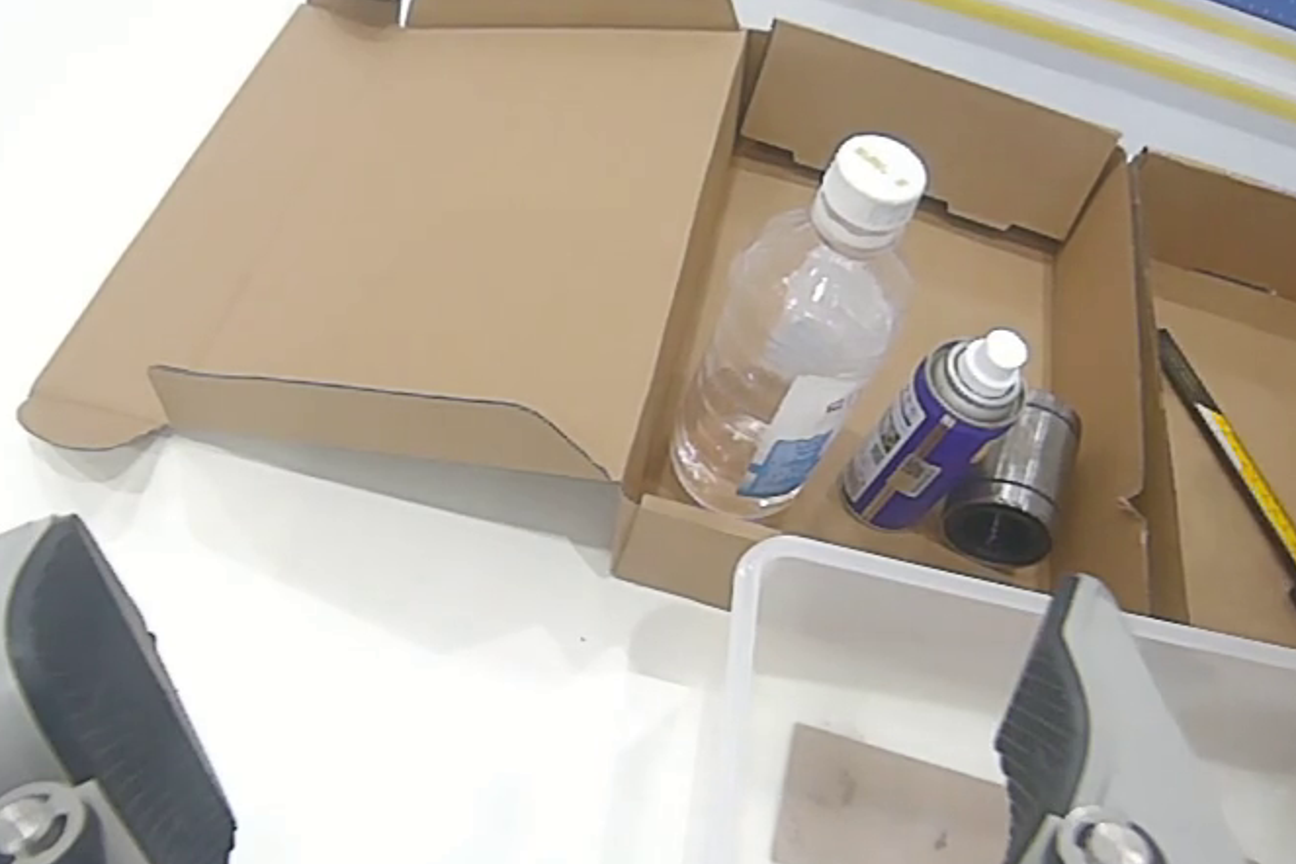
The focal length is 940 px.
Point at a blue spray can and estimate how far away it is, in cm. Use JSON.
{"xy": [958, 401], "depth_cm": 36.5}
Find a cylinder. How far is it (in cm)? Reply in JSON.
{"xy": [1001, 509], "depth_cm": 40.9}
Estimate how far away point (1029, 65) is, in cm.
209.8
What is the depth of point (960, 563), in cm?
44.2
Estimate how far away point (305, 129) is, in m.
0.507
